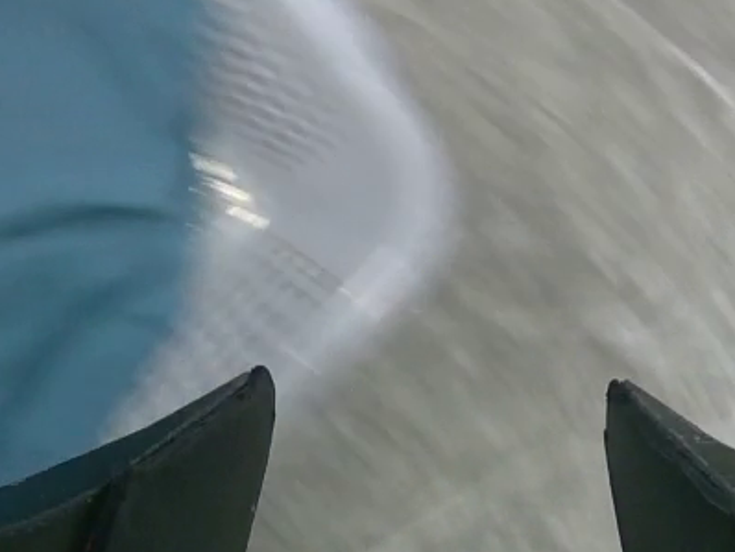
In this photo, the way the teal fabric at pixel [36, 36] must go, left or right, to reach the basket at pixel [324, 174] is right.
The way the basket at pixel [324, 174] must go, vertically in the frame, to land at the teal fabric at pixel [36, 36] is up.
